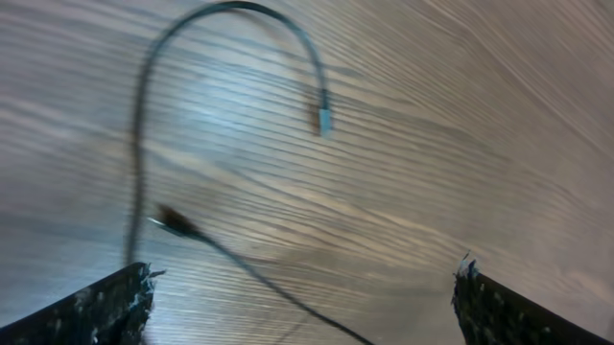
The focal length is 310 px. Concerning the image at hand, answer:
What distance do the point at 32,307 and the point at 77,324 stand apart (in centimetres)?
21.8

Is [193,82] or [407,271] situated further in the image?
[407,271]

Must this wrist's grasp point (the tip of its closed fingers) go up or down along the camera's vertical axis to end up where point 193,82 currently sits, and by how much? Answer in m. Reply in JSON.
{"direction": "up", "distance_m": 0.102}

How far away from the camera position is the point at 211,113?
9.62 inches

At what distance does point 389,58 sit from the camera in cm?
30.5

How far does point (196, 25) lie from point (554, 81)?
18.33 inches

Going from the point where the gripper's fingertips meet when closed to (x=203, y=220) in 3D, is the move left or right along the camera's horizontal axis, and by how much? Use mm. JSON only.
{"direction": "left", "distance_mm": 85}

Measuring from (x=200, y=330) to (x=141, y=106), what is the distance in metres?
0.19

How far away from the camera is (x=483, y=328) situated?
83mm

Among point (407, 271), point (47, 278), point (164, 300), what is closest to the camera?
point (47, 278)

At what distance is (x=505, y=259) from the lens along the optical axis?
44.5 cm

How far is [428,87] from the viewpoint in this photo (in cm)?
33.1

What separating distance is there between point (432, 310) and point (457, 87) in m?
0.28

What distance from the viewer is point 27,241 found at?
0.21 meters

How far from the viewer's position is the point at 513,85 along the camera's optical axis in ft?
1.28

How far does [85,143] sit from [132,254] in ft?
0.29

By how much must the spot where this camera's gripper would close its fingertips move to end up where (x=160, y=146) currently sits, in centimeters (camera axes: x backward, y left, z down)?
(-13.8, 11.0, -5.4)

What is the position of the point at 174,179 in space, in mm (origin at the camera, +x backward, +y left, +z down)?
(-241, 104, 5)

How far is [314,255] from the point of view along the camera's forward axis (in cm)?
30.7

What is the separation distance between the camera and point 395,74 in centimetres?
31.1

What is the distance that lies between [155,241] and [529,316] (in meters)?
0.24

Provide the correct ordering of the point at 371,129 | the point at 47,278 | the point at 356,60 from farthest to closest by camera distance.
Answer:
the point at 371,129
the point at 356,60
the point at 47,278

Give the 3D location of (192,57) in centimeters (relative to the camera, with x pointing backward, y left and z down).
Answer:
(-23.2, 8.6, -8.6)

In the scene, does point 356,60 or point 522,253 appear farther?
point 522,253

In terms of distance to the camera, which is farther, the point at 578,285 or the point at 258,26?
the point at 578,285

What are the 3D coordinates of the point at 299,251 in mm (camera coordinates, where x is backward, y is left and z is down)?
(-299, 8, 75)

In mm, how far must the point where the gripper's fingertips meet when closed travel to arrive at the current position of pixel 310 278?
226
